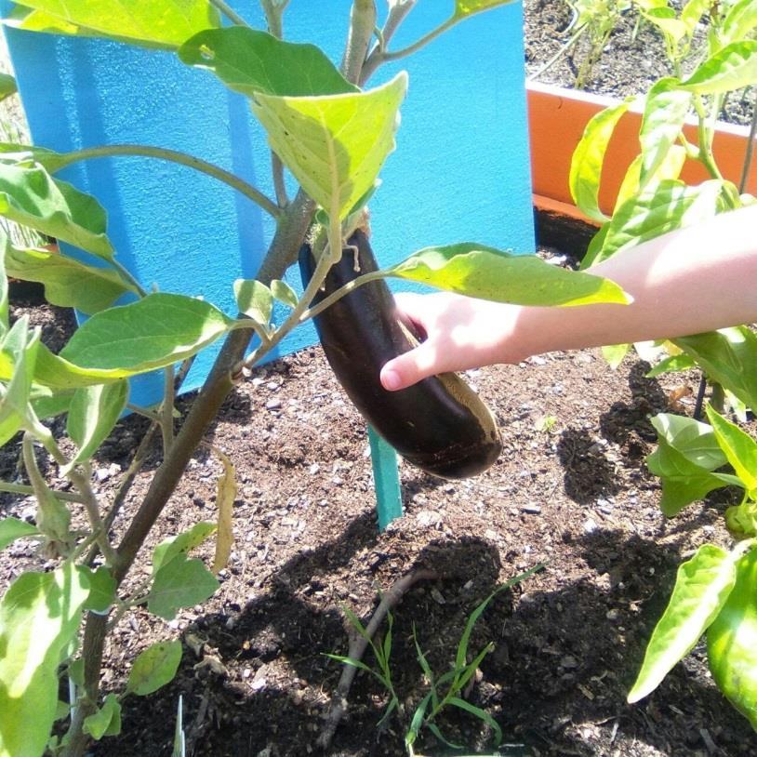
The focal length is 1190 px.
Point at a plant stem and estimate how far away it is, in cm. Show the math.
Location: (173, 159)
Opposite edges: (65, 153), (279, 209)
Span in the image = √((279 - 65)² + (209 - 153)²) = 221 px
Actual span ≈ 13.6 cm
Distance from the camera = focal length · actual span / span in the image = 1190 · 13.6 / 221 = 73.2 cm
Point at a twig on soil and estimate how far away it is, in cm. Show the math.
Location: (361, 649)
Opposite edges: (318, 744), (413, 571)
Span in the image = √((413 - 318)² + (744 - 571)²) = 197 px
Actual span ≈ 15.2 cm
Distance from the camera = focal length · actual span / span in the image = 1190 · 15.2 / 197 = 91.8 cm
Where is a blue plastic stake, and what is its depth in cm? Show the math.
Location: (385, 480)
Opposite edges: (371, 426), (390, 523)
Span in the image = √((390 - 371)² + (523 - 426)²) = 99 px
Actual span ≈ 8.2 cm
Distance from the camera = focal length · actual span / span in the image = 1190 · 8.2 / 99 = 98.6 cm
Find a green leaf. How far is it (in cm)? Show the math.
Location: (504, 277)
Opposite edges: (387, 270), (625, 296)
Span in the image = √((625 - 387)² + (296 - 270)²) = 239 px
Actual span ≈ 12.1 cm
Distance from the camera = focal length · actual span / span in the image = 1190 · 12.1 / 239 = 60.2 cm
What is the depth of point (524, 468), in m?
1.114
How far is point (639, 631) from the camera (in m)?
0.938
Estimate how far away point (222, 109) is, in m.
1.104
